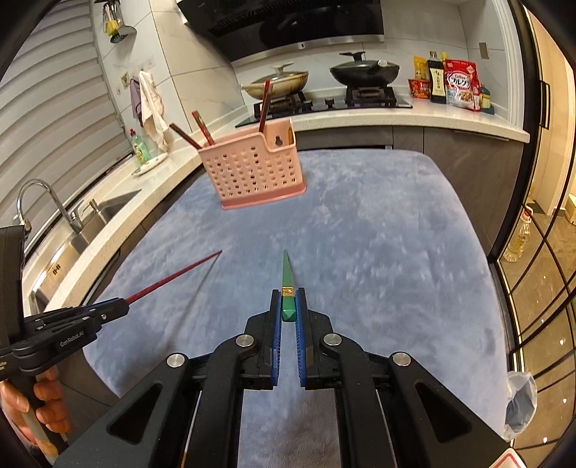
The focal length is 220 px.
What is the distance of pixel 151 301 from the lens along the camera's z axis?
321 millimetres

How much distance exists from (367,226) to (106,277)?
1.954 ft

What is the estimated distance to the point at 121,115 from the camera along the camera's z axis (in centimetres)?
82.2

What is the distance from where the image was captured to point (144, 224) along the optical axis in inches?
21.36

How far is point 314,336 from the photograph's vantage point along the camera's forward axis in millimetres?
79

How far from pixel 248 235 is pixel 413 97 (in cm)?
112.6

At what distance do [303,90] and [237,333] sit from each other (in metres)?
1.343

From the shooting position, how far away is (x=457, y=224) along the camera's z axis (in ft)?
0.957

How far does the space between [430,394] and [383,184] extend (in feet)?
1.417

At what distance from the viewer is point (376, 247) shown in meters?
0.304

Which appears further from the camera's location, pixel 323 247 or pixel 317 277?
pixel 323 247

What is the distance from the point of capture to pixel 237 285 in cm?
31.1

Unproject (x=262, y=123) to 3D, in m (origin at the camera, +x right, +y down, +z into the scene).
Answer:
(-0.048, -0.211, 0.357)

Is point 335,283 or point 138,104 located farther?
point 138,104

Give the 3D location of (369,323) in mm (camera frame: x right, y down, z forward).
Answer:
(90, 92, 227)

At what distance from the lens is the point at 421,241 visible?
290 mm

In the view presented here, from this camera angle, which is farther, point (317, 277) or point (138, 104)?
point (138, 104)
